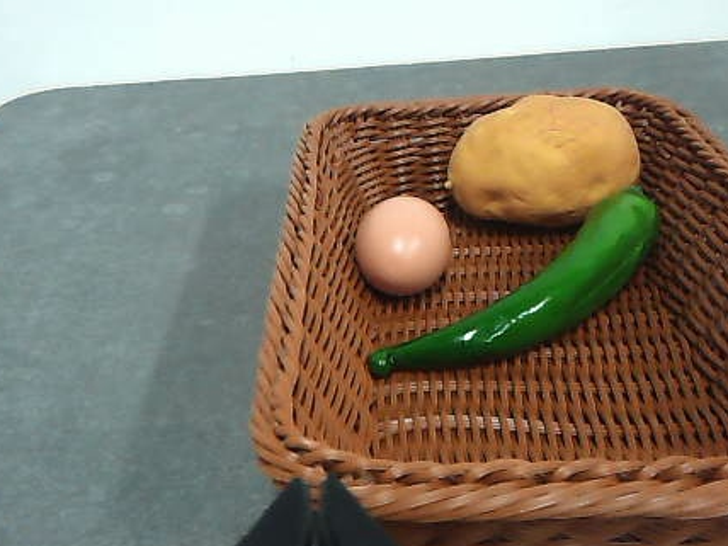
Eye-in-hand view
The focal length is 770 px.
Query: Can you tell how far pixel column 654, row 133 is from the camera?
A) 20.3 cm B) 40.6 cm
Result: B) 40.6 cm
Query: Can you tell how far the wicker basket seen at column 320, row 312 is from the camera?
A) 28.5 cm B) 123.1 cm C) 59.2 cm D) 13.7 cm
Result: A) 28.5 cm
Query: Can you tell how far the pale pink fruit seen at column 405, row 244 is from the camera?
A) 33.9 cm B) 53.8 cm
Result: A) 33.9 cm
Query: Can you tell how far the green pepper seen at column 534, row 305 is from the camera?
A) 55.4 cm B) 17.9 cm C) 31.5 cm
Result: C) 31.5 cm
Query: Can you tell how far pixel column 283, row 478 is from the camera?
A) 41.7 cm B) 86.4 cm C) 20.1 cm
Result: C) 20.1 cm
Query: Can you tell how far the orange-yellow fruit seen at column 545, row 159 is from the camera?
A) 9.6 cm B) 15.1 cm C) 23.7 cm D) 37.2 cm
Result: D) 37.2 cm
